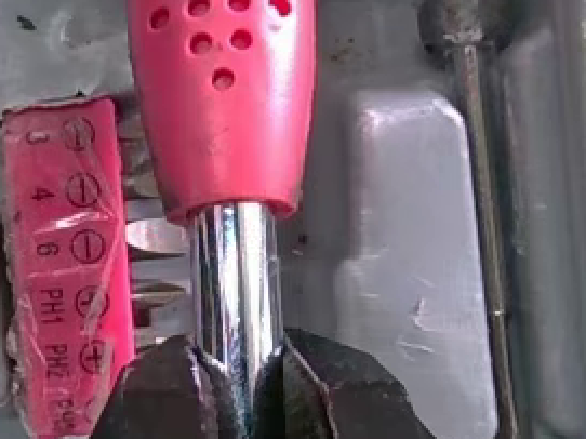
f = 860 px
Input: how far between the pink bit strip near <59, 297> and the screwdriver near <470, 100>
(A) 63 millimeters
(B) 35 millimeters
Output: A
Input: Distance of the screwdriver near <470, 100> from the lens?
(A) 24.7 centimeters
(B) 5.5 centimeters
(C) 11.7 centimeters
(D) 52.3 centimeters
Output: C
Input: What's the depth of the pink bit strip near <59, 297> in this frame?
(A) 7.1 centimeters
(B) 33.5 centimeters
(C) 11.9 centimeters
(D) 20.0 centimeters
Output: C
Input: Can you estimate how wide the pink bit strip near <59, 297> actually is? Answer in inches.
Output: 0.6 inches.
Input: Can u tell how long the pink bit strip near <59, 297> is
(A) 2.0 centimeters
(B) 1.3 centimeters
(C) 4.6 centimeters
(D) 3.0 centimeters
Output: C
